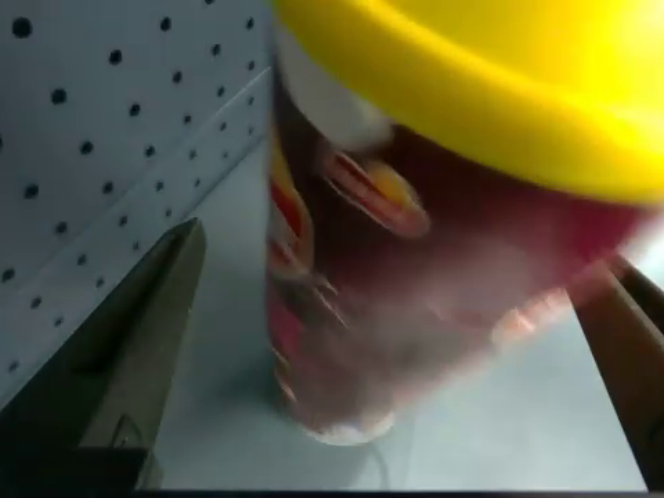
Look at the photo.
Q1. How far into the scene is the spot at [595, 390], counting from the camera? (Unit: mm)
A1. 235 mm

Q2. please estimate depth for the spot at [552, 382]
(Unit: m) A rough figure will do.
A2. 0.23 m

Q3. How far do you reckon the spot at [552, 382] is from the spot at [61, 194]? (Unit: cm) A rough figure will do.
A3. 24 cm

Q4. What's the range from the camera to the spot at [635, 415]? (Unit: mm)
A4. 91 mm

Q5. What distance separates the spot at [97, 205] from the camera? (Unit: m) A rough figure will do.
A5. 0.20 m

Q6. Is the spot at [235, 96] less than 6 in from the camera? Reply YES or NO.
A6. NO

